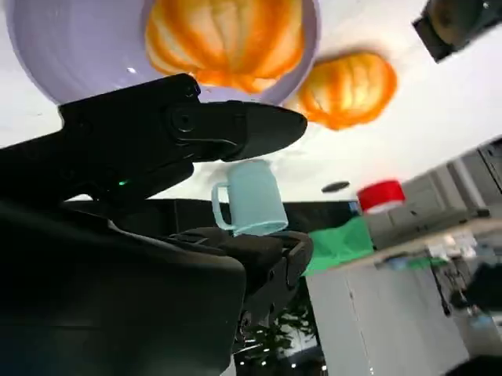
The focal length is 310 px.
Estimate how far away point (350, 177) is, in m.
0.574
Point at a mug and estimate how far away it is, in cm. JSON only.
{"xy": [256, 207], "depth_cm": 40.1}
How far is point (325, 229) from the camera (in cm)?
95.1
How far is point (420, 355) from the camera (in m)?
2.355
